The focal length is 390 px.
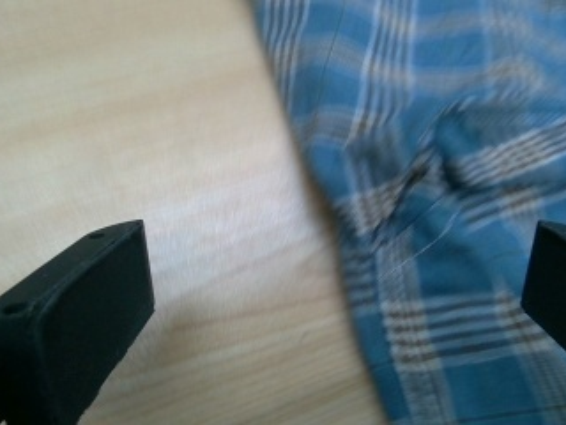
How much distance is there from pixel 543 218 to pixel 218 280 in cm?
10.5

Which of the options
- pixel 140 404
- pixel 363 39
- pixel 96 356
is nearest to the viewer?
pixel 96 356

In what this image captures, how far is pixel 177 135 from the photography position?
0.134m

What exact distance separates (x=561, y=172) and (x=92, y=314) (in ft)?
0.468

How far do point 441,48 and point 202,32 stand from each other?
0.310 feet

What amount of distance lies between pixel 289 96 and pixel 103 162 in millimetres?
67

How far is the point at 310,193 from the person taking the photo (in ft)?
0.411

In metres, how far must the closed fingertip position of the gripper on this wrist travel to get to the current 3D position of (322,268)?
0.009

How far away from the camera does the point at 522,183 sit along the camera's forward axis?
12.3 centimetres

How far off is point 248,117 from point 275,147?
0.052 ft

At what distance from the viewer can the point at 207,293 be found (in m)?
0.110

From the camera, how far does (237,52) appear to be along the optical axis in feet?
0.501

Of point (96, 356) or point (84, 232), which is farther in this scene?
point (84, 232)

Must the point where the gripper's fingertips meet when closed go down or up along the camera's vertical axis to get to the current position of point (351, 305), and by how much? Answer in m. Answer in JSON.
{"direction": "down", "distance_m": 0.019}

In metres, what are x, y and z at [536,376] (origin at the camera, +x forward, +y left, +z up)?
(0.098, -0.067, -0.043)

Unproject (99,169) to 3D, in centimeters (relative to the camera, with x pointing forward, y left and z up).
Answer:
(12.7, 5.9, 1.4)

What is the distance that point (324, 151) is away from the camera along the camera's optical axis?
123 mm

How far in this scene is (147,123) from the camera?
0.445 ft

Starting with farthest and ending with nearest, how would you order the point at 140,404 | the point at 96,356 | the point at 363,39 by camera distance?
the point at 363,39 → the point at 140,404 → the point at 96,356

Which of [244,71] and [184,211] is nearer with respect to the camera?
[184,211]

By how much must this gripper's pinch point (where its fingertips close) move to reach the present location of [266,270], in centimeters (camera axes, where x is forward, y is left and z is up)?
(0.0, 1.9, -0.9)

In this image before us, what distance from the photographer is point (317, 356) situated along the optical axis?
0.339 feet

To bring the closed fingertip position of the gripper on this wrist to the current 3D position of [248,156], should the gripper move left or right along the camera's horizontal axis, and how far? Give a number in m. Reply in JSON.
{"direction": "left", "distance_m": 0.025}

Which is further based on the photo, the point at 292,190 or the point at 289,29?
the point at 289,29

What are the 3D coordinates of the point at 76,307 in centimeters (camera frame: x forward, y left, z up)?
(6.3, 3.3, -1.5)

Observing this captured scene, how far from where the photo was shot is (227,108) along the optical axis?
0.140 m
